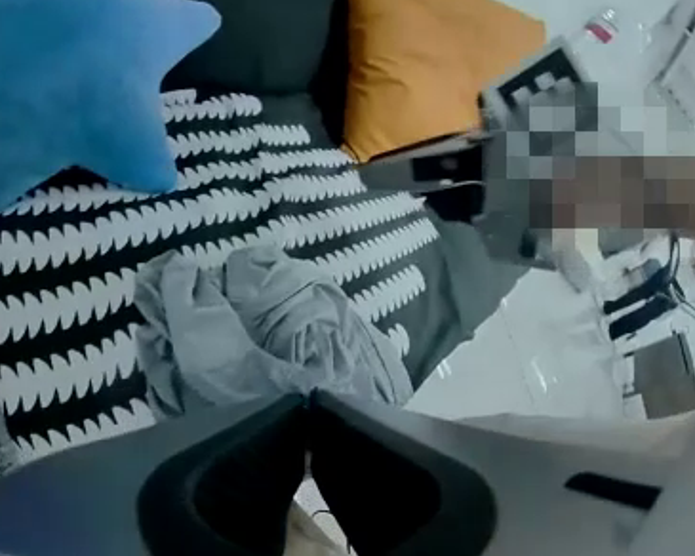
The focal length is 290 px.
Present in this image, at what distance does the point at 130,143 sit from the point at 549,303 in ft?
7.990

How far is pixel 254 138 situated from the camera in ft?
1.352

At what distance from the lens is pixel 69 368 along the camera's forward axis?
0.191 meters

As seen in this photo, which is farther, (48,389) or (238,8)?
(238,8)

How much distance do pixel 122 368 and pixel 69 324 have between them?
0.229 feet

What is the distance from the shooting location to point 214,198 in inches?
13.26

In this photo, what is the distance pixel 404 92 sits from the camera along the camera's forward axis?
0.471 metres

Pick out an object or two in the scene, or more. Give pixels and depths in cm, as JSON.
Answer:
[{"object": "shorts", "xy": [271, 320], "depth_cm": 31.5}]

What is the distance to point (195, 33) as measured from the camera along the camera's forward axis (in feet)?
0.799

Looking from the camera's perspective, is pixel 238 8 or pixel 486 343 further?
pixel 486 343

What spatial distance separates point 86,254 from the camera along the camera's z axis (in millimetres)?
226

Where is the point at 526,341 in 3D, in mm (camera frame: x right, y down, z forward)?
(1071, 387, 1611)

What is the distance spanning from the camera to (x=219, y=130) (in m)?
0.378

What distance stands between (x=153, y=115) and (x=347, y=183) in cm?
33.2

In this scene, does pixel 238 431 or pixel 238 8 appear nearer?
pixel 238 431

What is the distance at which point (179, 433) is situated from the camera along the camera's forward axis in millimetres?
67

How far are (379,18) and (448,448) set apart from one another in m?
0.573

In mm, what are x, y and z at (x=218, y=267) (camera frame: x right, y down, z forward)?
(-151, -11, 315)
